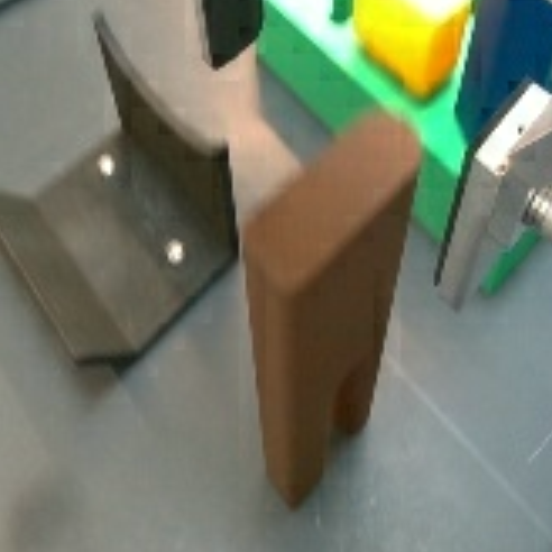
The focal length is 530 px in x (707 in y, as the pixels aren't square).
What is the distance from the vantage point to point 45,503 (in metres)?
0.27

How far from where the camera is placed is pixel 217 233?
1.071 feet

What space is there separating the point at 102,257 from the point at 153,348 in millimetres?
56

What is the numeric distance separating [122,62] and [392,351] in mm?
207

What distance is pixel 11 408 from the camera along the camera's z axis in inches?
11.59

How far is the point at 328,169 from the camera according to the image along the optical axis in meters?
0.16

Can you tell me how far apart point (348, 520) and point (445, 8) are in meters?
0.21

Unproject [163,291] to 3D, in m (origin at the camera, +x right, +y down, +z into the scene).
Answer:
(-0.066, 0.006, 0.314)

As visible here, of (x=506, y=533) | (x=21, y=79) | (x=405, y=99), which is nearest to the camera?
(x=506, y=533)

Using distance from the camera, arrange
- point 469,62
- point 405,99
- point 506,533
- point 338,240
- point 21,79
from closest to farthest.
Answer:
point 338,240 < point 506,533 < point 469,62 < point 405,99 < point 21,79

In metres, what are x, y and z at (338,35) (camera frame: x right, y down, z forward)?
(0.042, -0.121, 0.343)

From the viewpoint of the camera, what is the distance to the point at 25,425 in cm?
29.0

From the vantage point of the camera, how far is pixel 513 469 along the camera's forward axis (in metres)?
0.27

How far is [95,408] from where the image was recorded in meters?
0.29

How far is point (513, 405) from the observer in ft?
0.93

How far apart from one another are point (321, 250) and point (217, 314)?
0.18m

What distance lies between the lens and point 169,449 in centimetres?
28.1

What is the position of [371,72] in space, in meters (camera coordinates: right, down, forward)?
(0.061, -0.097, 0.325)

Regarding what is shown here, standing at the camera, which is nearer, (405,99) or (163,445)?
(163,445)

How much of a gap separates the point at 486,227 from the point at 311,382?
8.5 cm

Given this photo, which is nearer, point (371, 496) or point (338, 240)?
point (338, 240)

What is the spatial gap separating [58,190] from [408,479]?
25.5 centimetres

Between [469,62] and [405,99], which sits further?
[405,99]
